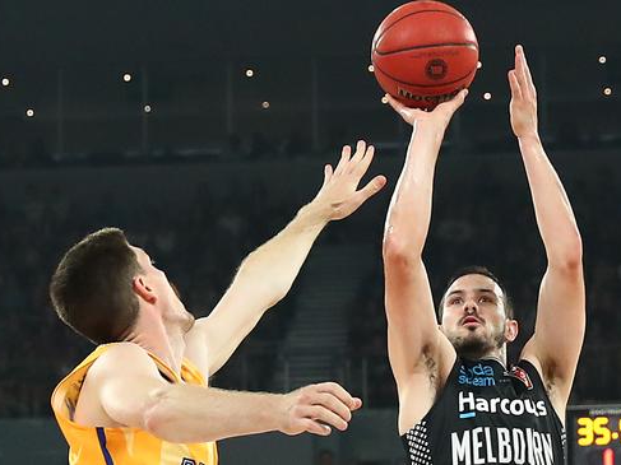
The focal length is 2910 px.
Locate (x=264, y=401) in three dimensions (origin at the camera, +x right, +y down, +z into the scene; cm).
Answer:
(-10, 36, 619)

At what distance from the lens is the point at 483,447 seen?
10116 millimetres

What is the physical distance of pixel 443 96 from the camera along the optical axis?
10.8 metres

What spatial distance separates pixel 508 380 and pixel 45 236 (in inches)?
1038

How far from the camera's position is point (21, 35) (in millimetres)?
37790

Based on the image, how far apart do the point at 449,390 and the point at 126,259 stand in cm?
264

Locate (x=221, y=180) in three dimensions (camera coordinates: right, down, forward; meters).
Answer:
(-1.14, -0.67, 37.25)

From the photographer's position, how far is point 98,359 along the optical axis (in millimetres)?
7380

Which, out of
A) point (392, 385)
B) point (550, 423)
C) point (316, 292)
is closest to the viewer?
point (550, 423)

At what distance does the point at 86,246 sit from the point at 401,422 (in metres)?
2.77

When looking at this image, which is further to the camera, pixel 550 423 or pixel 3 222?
pixel 3 222

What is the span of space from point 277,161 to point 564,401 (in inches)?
1035

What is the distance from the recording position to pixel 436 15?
11.3 meters

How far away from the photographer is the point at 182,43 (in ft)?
123

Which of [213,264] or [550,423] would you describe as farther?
[213,264]

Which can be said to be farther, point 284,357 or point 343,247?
point 343,247

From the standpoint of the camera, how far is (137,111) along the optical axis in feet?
121

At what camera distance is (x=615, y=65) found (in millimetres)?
35648

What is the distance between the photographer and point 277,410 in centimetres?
608

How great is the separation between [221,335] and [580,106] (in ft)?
86.0

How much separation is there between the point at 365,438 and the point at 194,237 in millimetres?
11159

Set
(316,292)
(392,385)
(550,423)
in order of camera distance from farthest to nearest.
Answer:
(316,292) > (392,385) > (550,423)

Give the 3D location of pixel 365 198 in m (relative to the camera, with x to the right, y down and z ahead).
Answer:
(0.20, -0.13, 10.80)
